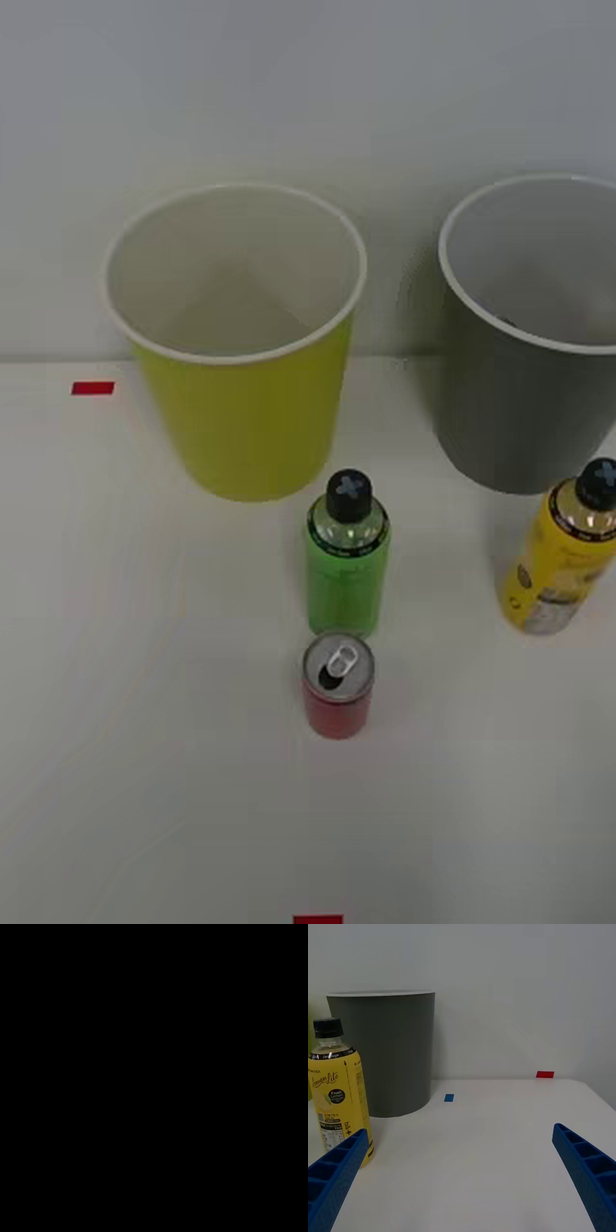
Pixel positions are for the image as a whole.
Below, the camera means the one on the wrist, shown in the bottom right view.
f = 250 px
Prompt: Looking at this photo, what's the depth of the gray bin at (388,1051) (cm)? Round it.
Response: Estimated at 43 centimetres.

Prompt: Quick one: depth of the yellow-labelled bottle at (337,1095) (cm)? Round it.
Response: 31 centimetres.

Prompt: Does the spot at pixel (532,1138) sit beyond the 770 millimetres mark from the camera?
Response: No.

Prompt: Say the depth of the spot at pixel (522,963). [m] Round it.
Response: About 0.54 metres.

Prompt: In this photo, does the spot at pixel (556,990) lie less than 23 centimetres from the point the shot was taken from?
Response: No.

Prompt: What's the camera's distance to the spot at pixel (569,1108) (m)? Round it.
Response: I'd estimate 0.51 metres.

